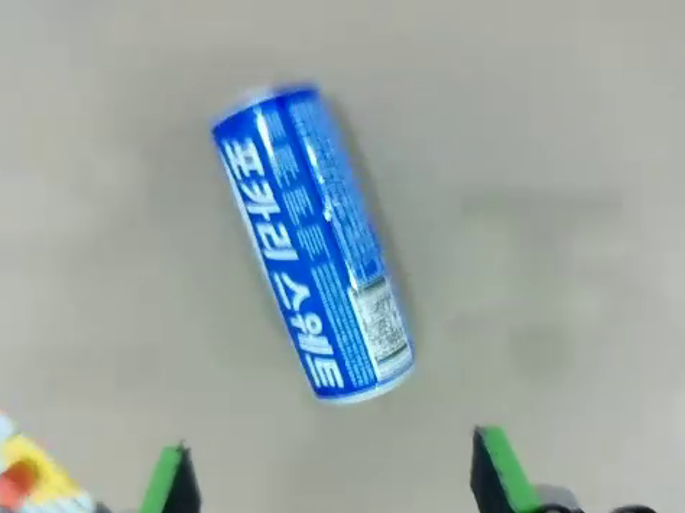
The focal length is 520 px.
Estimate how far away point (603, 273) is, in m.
0.245
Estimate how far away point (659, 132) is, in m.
0.226
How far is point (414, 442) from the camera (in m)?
0.275
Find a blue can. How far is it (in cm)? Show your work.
Location: (279, 145)
Edge pixels: (260, 93), (372, 396)
Span in the image = √((372 − 260)² + (396 − 93)²) = 323 px
Actual span ≈ 13.2 cm
Distance = focal length × actual span / span in the image = 520 × 13.2 / 323 = 21.3 cm
